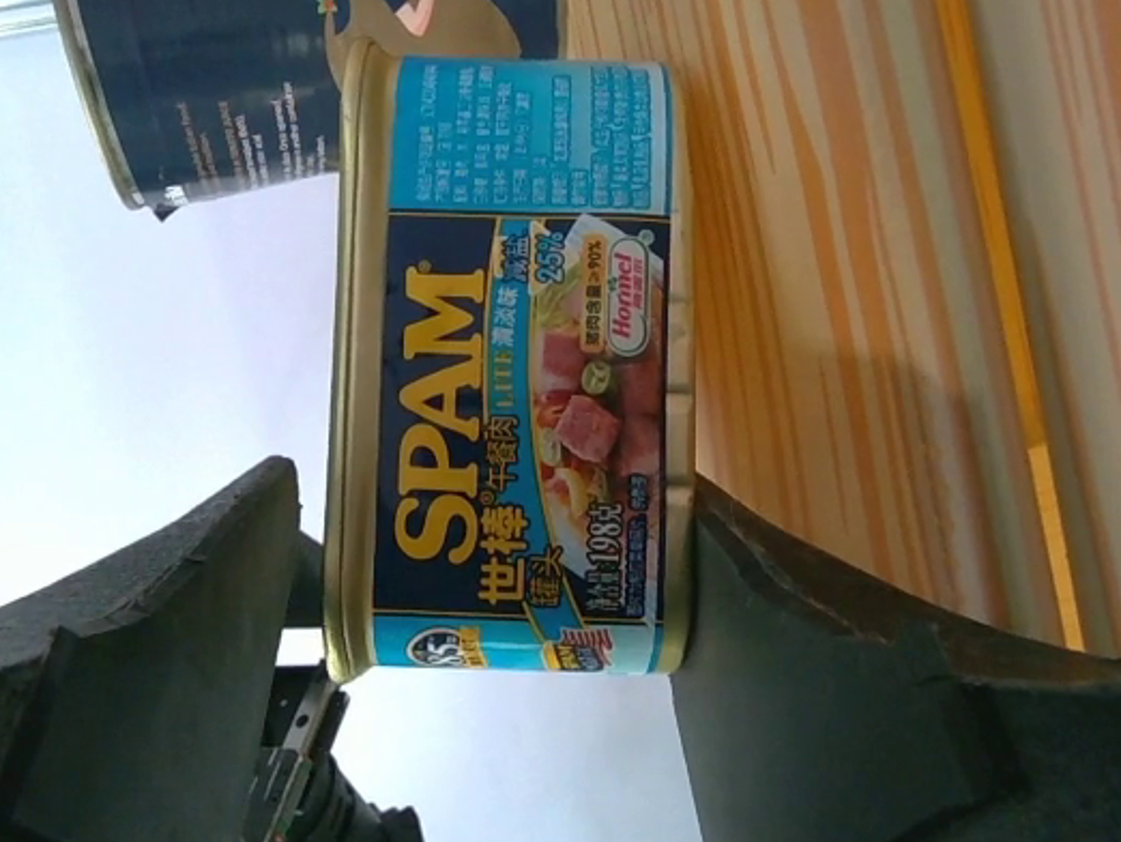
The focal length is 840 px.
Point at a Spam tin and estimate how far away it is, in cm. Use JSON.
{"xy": [510, 488], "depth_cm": 11.6}
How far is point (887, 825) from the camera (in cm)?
6.7
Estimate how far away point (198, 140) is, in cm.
20.0
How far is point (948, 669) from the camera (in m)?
0.060
